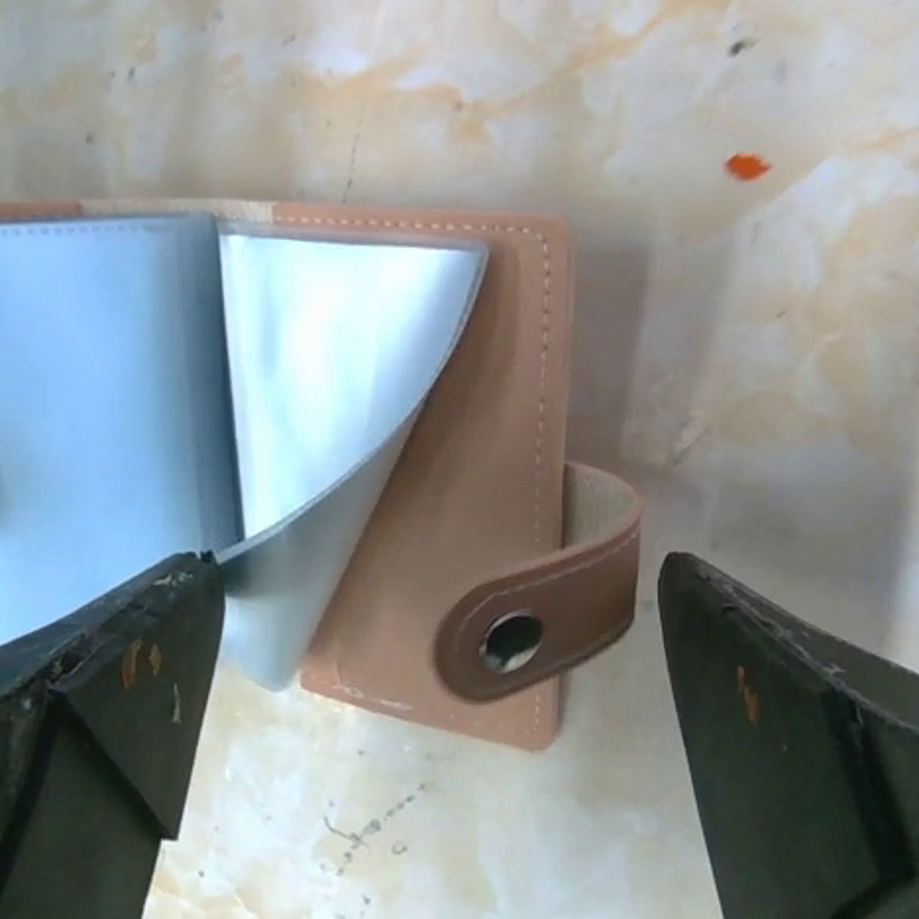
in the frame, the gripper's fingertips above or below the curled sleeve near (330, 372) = below
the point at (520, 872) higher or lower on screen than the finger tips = lower
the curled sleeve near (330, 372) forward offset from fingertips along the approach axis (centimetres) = 3
